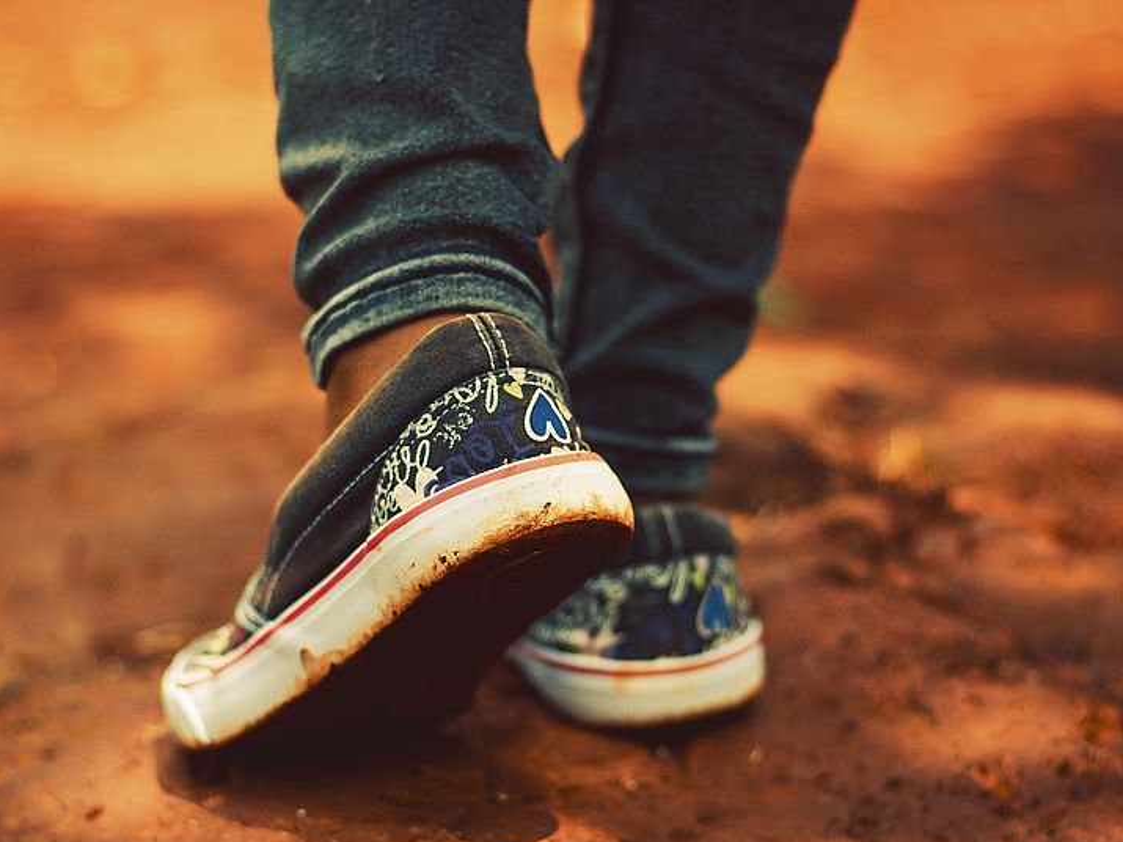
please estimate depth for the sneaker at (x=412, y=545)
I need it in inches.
30.3 in.
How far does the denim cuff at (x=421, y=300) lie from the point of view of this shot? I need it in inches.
31.0 in.
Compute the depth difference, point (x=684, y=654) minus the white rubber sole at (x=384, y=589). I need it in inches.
6.1 in.
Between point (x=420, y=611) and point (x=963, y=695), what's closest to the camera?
Point (x=420, y=611).
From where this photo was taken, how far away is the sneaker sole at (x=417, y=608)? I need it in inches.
30.7 in.
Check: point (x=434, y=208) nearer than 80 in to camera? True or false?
True.
